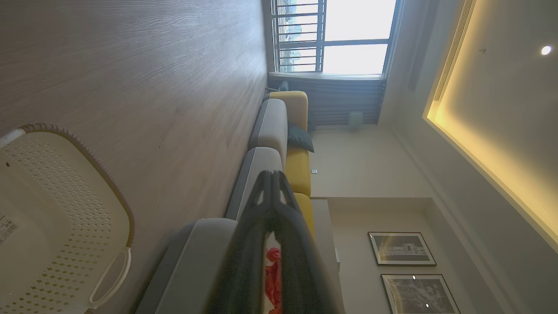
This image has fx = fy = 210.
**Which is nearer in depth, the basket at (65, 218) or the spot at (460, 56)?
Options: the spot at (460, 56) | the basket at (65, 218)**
the basket at (65, 218)

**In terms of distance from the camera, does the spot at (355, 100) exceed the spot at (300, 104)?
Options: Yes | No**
Yes

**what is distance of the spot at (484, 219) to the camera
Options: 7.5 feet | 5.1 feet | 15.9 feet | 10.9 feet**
7.5 feet

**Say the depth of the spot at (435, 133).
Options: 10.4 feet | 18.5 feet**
10.4 feet

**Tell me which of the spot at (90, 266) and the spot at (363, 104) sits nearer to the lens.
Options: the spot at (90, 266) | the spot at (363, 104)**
the spot at (90, 266)

